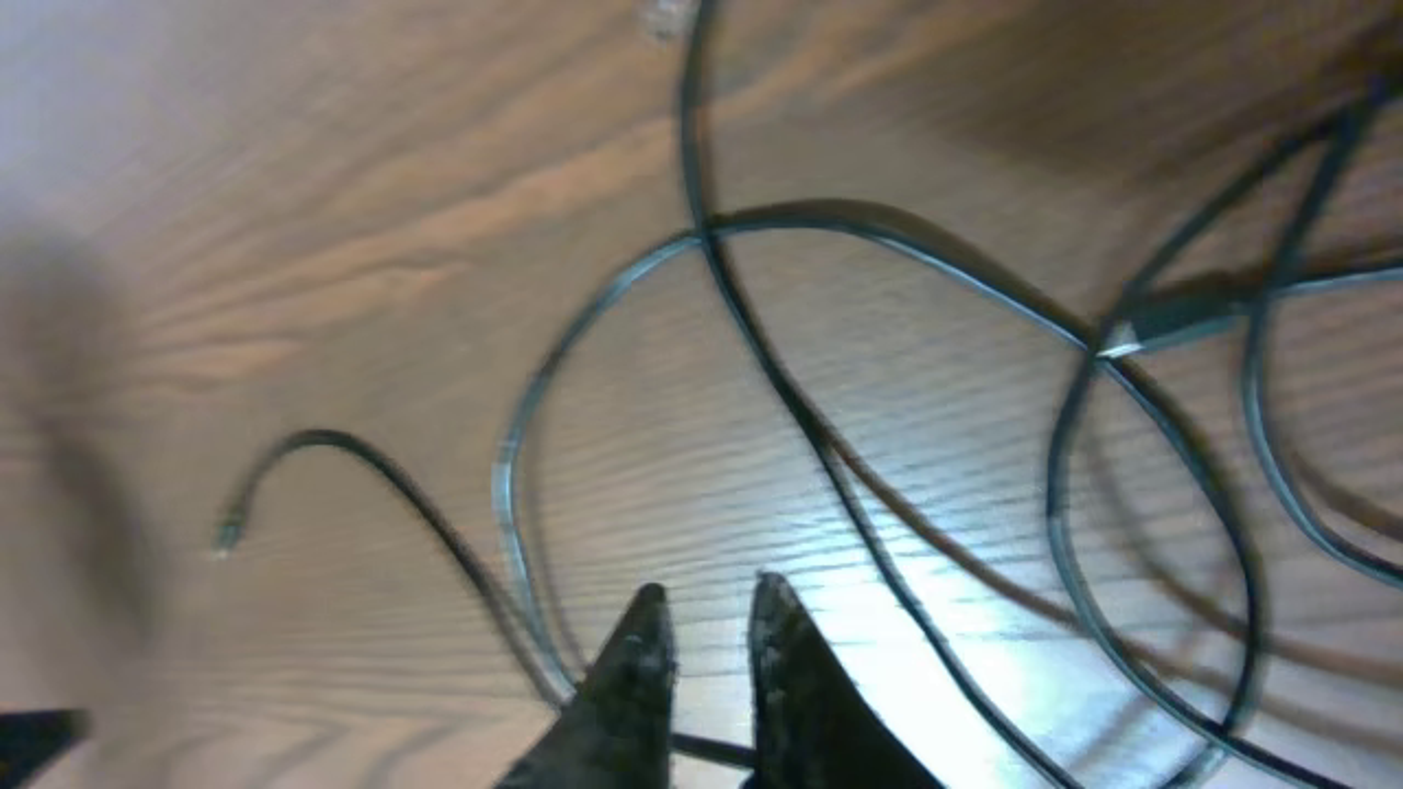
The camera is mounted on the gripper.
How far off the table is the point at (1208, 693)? 0 cm
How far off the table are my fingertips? 13 cm
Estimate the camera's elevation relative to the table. 21 cm
